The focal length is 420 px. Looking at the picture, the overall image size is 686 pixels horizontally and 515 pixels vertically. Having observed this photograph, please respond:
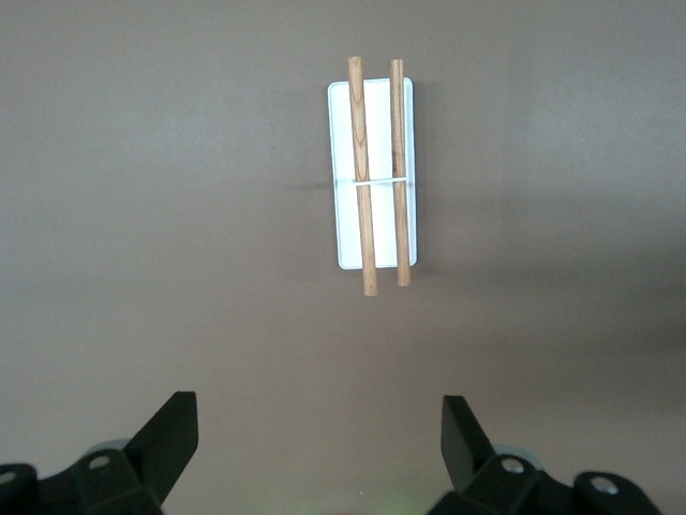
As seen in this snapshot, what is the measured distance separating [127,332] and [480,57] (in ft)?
2.02

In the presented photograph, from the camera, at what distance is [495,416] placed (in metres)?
0.62

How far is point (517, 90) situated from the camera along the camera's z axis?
1.708 ft

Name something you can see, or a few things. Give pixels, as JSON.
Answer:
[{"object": "rack", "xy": [372, 173]}]

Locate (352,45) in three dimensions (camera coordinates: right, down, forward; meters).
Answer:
(0.007, -0.270, 0.516)

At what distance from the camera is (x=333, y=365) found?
61.3 centimetres

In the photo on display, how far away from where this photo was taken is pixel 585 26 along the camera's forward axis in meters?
0.50

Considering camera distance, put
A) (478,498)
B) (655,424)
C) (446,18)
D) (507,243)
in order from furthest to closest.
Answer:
1. (655,424)
2. (507,243)
3. (446,18)
4. (478,498)

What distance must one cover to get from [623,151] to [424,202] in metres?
0.26

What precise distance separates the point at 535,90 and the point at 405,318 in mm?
341

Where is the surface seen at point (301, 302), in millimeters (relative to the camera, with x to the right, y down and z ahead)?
(-63, 57, 592)

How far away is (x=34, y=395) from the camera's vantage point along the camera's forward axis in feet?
2.10

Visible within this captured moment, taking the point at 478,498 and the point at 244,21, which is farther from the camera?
the point at 244,21

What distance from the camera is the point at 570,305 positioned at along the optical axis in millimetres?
580

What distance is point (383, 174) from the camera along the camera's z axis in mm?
521

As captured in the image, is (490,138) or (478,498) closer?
(478,498)

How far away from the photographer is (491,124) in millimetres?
531

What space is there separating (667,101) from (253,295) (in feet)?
1.95
